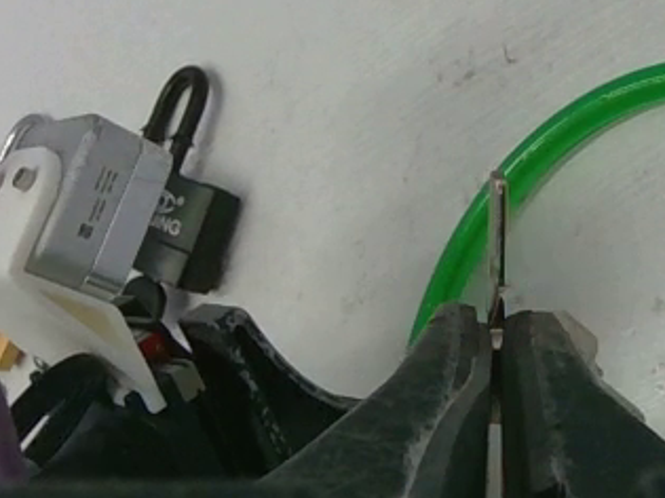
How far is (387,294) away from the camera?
1.237 ft

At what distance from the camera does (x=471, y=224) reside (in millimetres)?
342

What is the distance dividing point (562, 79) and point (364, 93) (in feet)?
0.321

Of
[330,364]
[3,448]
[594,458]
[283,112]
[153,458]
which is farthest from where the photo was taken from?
[283,112]

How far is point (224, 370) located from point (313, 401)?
2.8 cm

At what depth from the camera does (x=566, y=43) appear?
1.109ft

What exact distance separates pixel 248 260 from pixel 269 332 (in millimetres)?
37

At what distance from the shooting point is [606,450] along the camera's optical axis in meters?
0.083

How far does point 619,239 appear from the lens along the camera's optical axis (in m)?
0.311

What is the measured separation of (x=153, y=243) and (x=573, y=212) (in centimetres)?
19.8

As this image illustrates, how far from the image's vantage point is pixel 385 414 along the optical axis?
0.097 metres

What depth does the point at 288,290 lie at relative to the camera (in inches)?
16.28

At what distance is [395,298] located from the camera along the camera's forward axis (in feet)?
1.225

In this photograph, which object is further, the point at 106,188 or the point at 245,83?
the point at 245,83

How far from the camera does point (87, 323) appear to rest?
0.827 feet

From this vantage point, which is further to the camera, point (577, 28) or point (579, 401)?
point (577, 28)

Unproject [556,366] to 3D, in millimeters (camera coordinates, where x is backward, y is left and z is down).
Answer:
(-109, -27, 14)

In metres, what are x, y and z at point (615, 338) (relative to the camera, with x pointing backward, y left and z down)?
(-0.307, -0.098, 0.031)

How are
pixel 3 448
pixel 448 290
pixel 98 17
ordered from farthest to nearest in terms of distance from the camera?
pixel 98 17 → pixel 448 290 → pixel 3 448

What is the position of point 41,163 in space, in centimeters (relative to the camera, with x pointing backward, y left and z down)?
(-24.0, 6.9, -2.1)

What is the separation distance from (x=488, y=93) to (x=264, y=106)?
124 mm

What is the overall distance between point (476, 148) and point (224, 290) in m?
0.144

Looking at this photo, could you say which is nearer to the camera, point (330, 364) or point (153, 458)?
point (153, 458)
